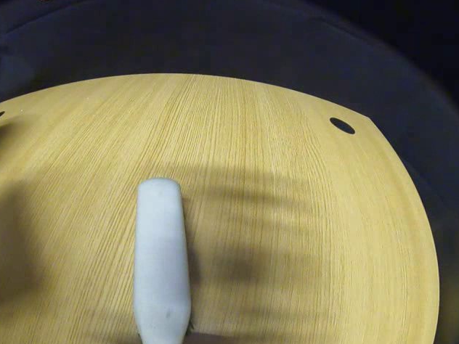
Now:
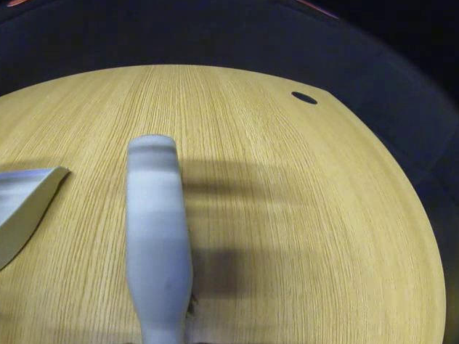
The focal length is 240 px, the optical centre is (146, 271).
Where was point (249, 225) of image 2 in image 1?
[260, 232]
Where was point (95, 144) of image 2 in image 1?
[133, 152]
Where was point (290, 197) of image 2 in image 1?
[298, 211]
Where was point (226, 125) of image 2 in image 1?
[248, 143]
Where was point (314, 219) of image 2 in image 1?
[317, 231]
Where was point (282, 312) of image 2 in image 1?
[283, 305]
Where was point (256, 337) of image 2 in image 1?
[259, 324]
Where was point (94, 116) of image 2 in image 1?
[132, 125]
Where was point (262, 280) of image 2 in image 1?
[267, 278]
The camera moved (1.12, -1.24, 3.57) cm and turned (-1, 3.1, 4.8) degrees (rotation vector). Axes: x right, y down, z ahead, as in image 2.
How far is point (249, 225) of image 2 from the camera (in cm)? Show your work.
Match in image 1: (260, 232)
Lens distortion: too large to triangulate
Depth by eye: about 17.3 cm
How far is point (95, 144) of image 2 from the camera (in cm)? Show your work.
Match in image 1: (133, 152)
Lens distortion: too large to triangulate
Depth by eye: about 22.9 cm
